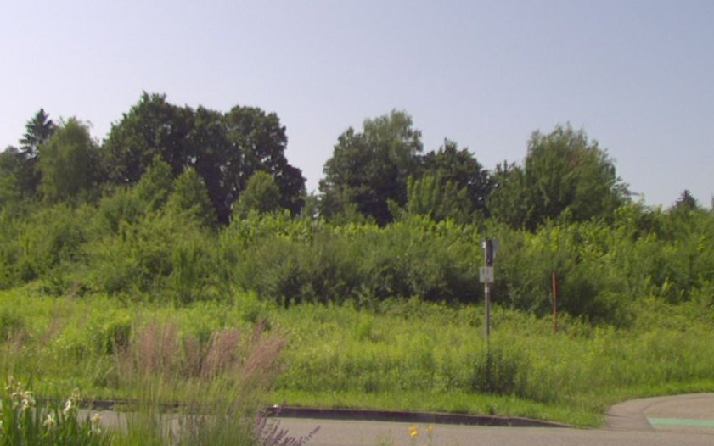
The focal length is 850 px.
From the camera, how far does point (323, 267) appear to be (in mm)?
25198

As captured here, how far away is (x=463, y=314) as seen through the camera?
2391 cm

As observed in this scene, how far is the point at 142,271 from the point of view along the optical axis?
2988 centimetres

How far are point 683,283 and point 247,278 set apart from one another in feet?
44.5

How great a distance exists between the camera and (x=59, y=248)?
35303mm

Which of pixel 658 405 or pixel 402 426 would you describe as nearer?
pixel 402 426

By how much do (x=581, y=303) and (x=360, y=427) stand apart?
13889 mm

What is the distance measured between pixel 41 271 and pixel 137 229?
153 inches

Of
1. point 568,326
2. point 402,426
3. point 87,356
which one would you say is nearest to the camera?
point 402,426

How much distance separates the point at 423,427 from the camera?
11.4m

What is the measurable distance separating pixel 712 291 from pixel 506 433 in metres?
16.5

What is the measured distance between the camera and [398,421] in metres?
11.7

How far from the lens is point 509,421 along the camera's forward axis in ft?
37.4

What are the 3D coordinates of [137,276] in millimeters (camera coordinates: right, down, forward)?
(-7784, 1858, 29446)

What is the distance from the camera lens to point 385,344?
18.0 meters

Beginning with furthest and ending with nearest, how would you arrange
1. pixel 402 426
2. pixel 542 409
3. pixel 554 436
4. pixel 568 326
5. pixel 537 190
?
pixel 537 190, pixel 568 326, pixel 542 409, pixel 402 426, pixel 554 436

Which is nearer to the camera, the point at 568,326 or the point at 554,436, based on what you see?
the point at 554,436

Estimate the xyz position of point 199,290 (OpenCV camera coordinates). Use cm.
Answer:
(-569, 235, 3002)

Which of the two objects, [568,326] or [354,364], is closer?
[354,364]

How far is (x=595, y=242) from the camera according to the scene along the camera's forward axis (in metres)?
31.1

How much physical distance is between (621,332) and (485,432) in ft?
43.9

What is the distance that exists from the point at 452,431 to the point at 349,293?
46.6 ft

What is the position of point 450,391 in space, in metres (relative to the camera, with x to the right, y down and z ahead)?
(1.49, 2.64, 13.70)
